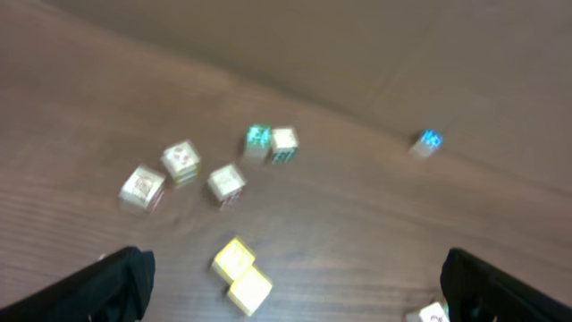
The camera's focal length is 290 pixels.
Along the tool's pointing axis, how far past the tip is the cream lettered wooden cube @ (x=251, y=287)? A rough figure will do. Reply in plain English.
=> Only counting the approach direction, the cream lettered wooden cube @ (x=251, y=287) is forward of the fingertip plane by 5 inches.
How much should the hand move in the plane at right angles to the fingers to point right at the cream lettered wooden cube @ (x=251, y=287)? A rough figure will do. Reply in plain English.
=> The alignment correction needed for the cream lettered wooden cube @ (x=251, y=287) in the gripper's own frame is 1 inch to the left and 6 inches down.
